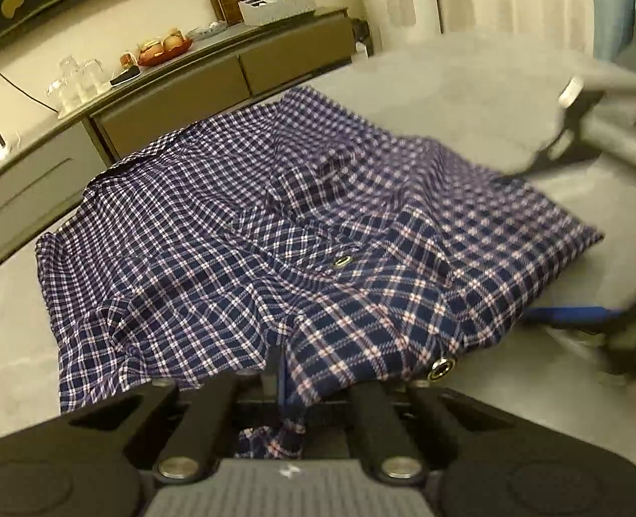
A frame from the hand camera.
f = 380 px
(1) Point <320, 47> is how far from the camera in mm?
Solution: Around 1351 millimeters.
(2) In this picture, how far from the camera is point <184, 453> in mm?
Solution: About 60 millimeters.
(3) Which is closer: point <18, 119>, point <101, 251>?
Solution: Point <101, 251> is in front.
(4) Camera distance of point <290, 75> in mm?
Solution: I'd say 1349 millimeters.
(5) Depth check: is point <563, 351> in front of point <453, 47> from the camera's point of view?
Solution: yes
